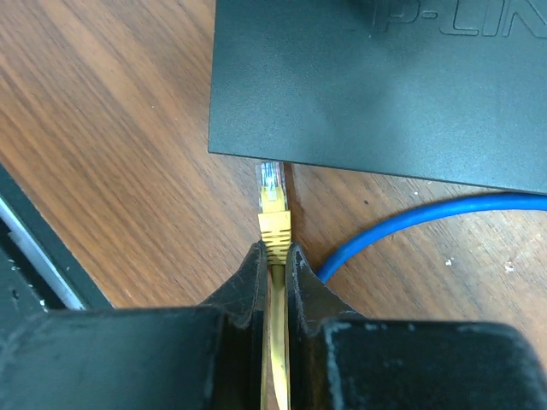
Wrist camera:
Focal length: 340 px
<question>What's the range from the camera to pixel (x=53, y=237) (millimeters)? Answer in JSON.</question>
<answer>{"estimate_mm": 187}</answer>
<question>What's the range from the camera to pixel (x=139, y=130) (millimeters)? Answer in JSON.</question>
<answer>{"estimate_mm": 158}</answer>
<question>What's the range from the camera to pixel (x=144, y=49) (millimeters)? Answer in JSON.</question>
<answer>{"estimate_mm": 150}</answer>
<question>What's the range from the camera to pixel (x=81, y=171) (millimeters)? Answer in JSON.</question>
<answer>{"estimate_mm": 171}</answer>
